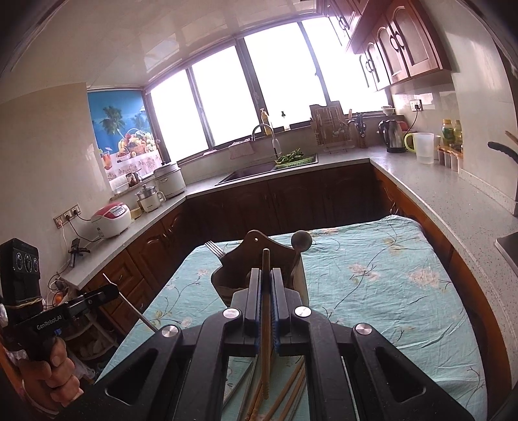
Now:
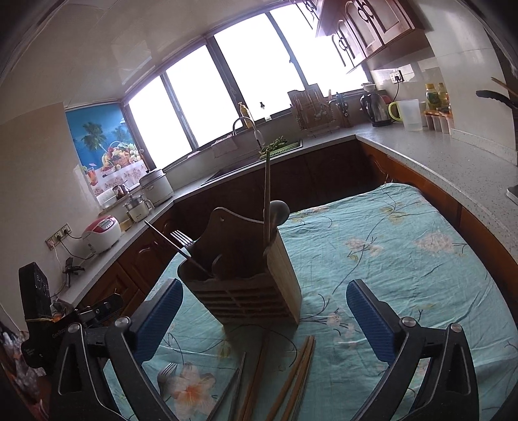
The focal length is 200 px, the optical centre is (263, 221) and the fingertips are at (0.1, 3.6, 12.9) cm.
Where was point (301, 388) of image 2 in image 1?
[304, 382]
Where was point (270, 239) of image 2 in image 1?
[295, 261]
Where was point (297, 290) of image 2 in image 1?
[307, 303]
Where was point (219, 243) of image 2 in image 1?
[251, 259]
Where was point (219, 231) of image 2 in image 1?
[253, 249]
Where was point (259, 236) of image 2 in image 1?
[289, 259]
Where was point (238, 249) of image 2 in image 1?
[268, 266]
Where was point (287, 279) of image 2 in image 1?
[303, 294]
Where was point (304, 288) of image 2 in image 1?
[312, 301]
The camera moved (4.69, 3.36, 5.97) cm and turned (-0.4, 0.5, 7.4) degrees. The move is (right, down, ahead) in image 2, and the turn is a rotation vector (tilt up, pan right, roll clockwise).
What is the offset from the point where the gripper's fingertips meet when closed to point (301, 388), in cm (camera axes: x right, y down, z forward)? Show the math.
Match in image 1: (304, 382)
Lens distortion: too large to triangulate
Estimated depth ~ 17.6 cm
Right of the camera ~ 4.7 cm
Down from the camera ~ 20.2 cm
Offset = (right, down, depth) - fingertips = (4.7, 20.2, 17.6) - (0.1, 3.6, 12.9) = (4.6, 16.6, 4.7) cm
Between the fingers? no
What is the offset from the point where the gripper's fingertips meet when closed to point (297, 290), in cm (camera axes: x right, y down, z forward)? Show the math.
Match in image 1: (307, 303)
Lens distortion: too large to triangulate
Estimated depth ~ 29.0 cm
Right of the camera ~ 5.2 cm
Down from the camera ~ 10.5 cm
Offset = (right, down, depth) - fingertips = (5.2, 10.5, 29.0) - (0.1, 3.6, 12.9) = (5.1, 6.9, 16.1) cm
Between the fingers? no
